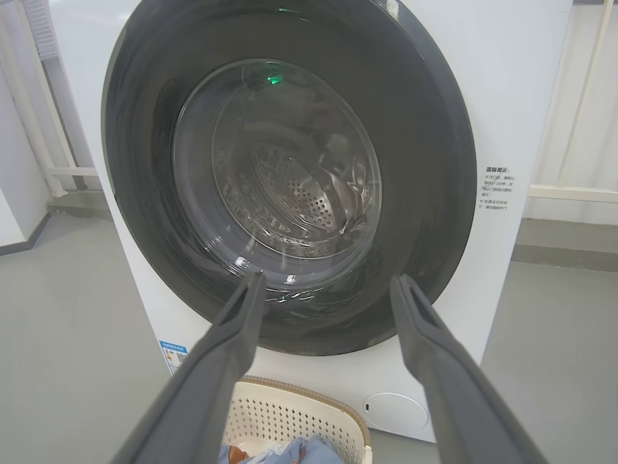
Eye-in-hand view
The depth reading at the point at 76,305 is 102.6cm.
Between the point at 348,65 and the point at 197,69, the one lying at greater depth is the point at 197,69.
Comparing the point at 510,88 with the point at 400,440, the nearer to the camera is the point at 510,88.
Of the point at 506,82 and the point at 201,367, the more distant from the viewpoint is the point at 506,82.
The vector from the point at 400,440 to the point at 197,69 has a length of 66.5cm.
